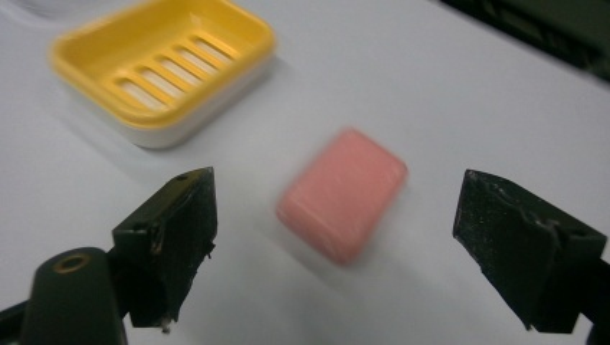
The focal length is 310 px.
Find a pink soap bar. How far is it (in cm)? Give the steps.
Position in the image: (335, 201)
Opposite edges: (308, 168), (378, 219)
Span in pixels = √((378 - 308)² + (219 - 168)²) = 87 px
True span ≈ 4.9 cm
Depth = focal length · true span / span in pixels = 310 · 4.9 / 87 = 17.5 cm
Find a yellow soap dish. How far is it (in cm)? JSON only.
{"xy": [166, 58], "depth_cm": 23.4}
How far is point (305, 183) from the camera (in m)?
0.18
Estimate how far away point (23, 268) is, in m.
0.15
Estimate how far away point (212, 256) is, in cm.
17.4
